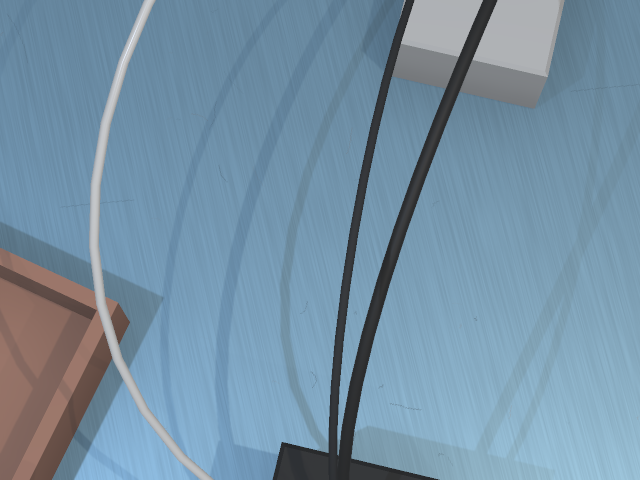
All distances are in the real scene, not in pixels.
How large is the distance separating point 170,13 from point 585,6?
0.725 feet

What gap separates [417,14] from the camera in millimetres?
870

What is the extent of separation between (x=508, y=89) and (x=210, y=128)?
0.156 metres

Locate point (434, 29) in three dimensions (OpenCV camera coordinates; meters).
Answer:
(0.057, -0.104, 0.868)

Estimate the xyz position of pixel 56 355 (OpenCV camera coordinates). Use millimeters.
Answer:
(-134, 59, 888)

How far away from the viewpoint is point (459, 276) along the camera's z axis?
0.901m

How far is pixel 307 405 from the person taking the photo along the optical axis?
88.6 centimetres

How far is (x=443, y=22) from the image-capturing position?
2.852 feet

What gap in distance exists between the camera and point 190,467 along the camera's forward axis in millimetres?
730

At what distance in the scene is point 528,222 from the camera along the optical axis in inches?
35.71

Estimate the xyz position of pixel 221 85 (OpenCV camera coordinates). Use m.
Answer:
(-0.052, -0.081, 0.923)

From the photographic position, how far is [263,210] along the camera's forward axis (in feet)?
2.979

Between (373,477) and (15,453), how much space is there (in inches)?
8.13

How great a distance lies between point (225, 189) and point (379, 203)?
0.080 meters

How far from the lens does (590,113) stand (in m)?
0.920

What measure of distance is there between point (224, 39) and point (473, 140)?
0.467 ft

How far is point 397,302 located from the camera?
2.945 feet

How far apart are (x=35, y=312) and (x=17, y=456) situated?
0.074m
